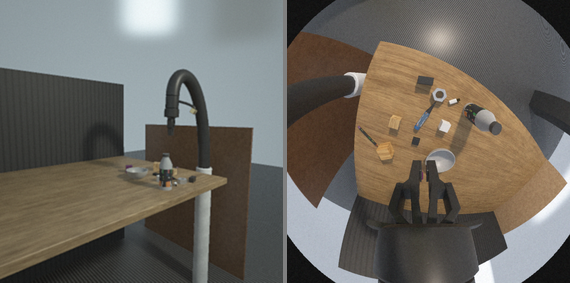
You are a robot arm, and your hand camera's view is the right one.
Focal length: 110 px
The cube at <394, 122> is at a depth of 309 mm.
The z-distance from the camera to the nut at <443, 94> is 293 mm.
The range from the camera to the spot at pixel <314, 128> is 299 mm.
The image puts the marker at <424, 117> at a depth of 322 mm.
